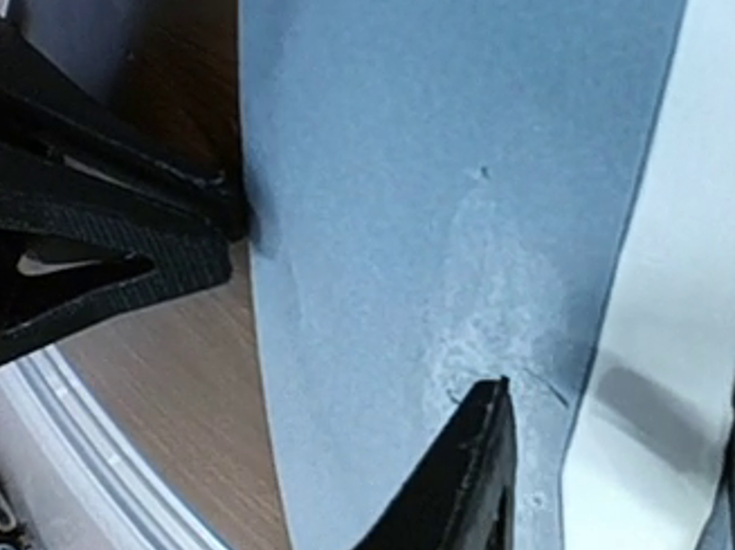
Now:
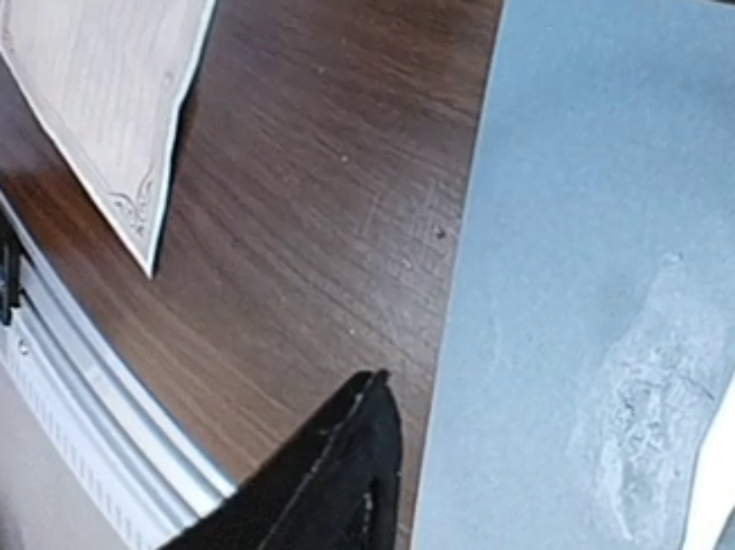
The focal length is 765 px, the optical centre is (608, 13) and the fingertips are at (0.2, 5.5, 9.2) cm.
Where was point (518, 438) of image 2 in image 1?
[346, 428]
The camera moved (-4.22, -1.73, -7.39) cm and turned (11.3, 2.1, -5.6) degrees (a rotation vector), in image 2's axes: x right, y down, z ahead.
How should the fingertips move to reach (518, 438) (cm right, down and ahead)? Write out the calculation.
In image 1: (346, 428)
Lens distortion: too large to triangulate
Estimated depth ≈ 19.3 cm
Right of the camera ≈ -2.6 cm
Down from the camera ≈ 12.1 cm
From the fingertips = (right, down, depth) - fingertips = (-2.6, 12.1, 19.3) - (0.2, 5.5, 9.2) = (-2.8, 6.6, 10.1) cm
Between the fingers? no
